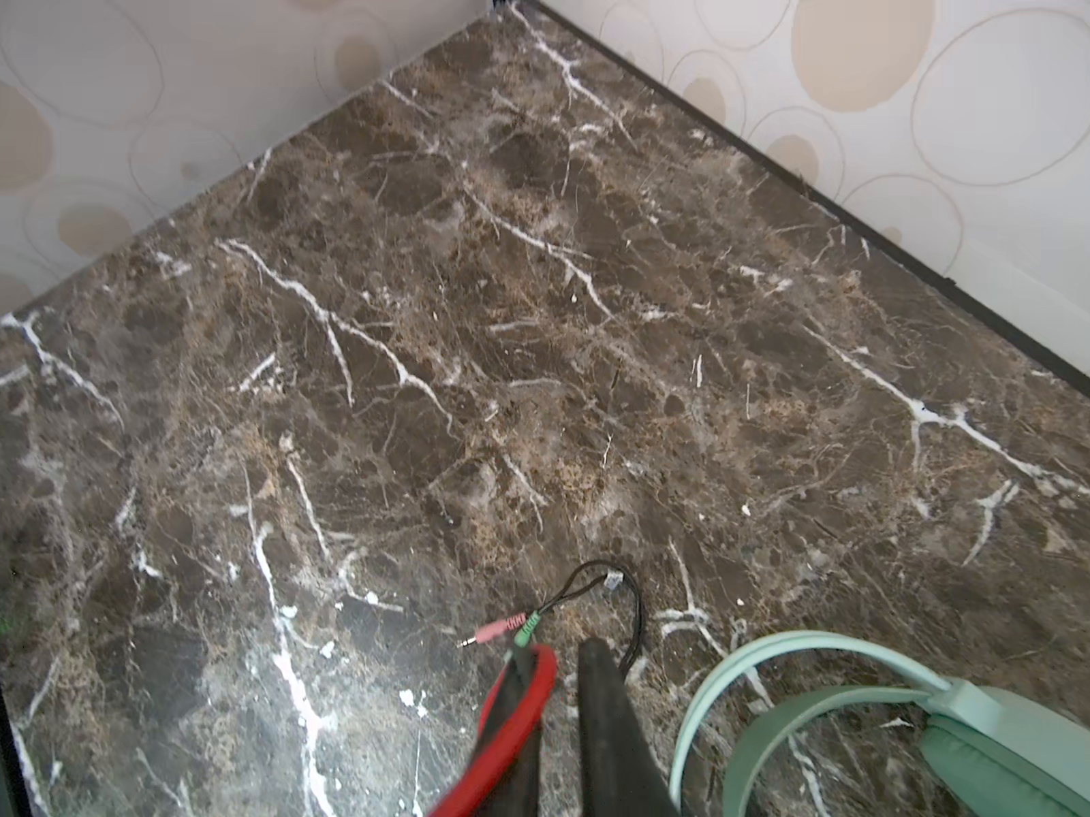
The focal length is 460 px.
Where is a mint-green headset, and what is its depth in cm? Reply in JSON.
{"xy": [1022, 764], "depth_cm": 19.9}
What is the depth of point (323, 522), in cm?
33.7
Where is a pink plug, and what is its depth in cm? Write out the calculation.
Location: (514, 622)
Edges: (458, 645), (528, 614)
Apparent span = √((528 − 458)² + (645 − 614)²) = 77 px
Physical span ≈ 4.9 cm
Distance = focal length × physical span / apparent span = 460 × 4.9 / 77 = 29.3 cm
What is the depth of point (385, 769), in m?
0.279
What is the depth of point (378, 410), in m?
0.367
